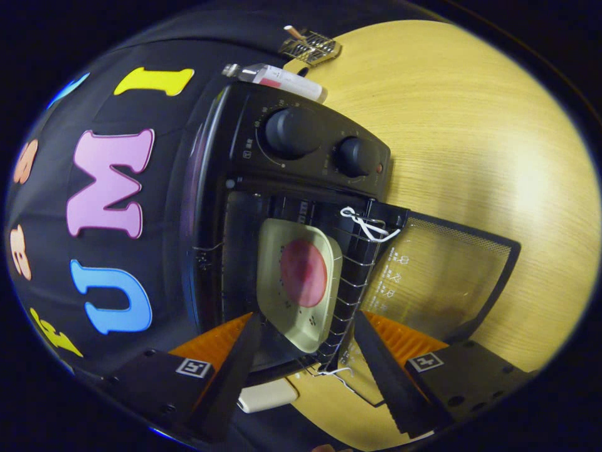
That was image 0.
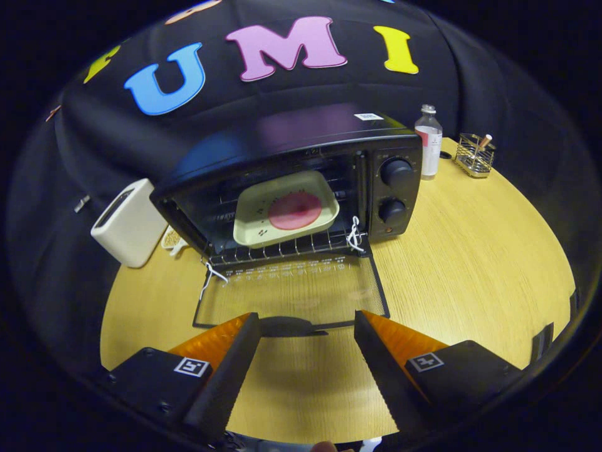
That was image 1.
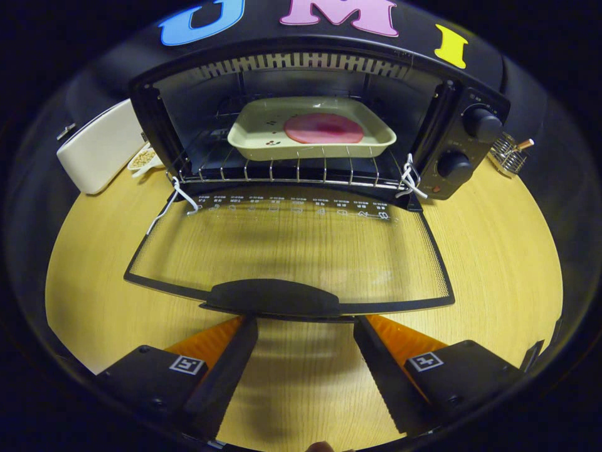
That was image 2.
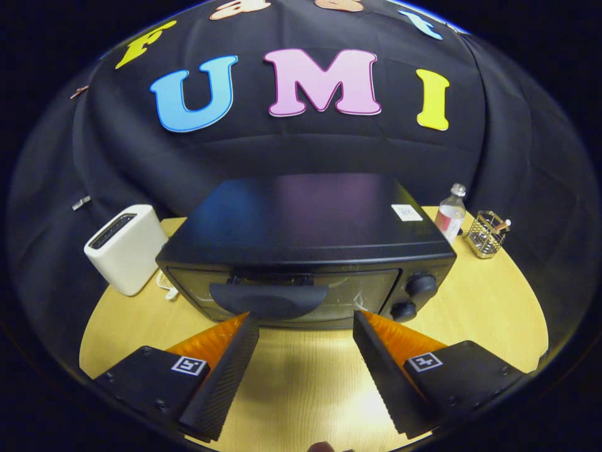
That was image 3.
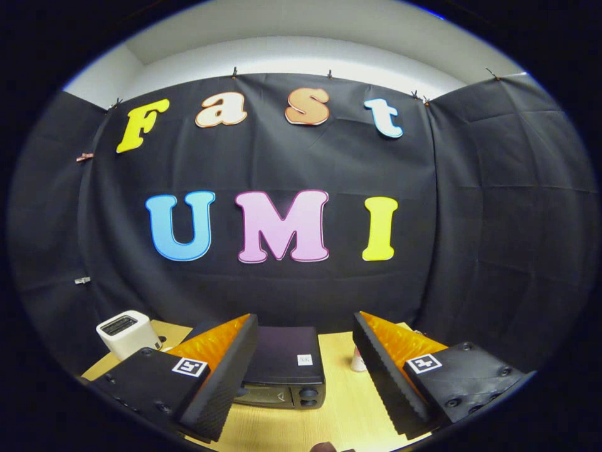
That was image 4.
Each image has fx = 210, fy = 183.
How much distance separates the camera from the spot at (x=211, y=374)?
0.061 m.
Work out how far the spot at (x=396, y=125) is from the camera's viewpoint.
0.832 m.
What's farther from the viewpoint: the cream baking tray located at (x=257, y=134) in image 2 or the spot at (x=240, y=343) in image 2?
The cream baking tray located at (x=257, y=134) in image 2.
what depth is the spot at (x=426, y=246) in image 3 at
0.173 m.
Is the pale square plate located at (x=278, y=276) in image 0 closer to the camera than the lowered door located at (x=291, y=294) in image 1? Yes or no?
Yes.
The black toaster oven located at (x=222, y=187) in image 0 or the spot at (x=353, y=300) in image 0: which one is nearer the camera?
The black toaster oven located at (x=222, y=187) in image 0.
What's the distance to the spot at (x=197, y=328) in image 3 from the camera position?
0.276 m.
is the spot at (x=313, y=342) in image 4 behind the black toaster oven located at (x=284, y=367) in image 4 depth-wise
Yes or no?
Yes.
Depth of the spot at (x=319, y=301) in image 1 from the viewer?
0.269 m.
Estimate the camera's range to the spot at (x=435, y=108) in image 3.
0.539 m.
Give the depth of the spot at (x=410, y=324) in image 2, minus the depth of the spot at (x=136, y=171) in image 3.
-0.477 m.
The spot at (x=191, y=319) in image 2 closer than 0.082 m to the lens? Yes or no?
No.
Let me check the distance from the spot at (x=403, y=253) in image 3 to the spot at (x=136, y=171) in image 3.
0.954 m.
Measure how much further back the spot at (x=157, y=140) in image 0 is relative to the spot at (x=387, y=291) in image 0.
0.245 m.
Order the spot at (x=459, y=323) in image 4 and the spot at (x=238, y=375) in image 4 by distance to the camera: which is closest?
The spot at (x=238, y=375) in image 4.
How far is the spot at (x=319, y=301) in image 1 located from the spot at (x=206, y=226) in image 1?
0.218 m.
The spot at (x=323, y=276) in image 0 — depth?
0.176 m.
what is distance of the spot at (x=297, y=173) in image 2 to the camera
0.181 m.
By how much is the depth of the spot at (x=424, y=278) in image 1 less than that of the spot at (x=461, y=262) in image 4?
0.511 m.
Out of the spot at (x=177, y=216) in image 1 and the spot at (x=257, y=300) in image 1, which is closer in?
The spot at (x=177, y=216) in image 1.
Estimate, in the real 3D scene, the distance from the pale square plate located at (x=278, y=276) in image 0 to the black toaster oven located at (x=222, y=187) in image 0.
0.163 m.
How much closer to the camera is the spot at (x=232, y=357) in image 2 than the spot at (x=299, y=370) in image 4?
0.215 m.
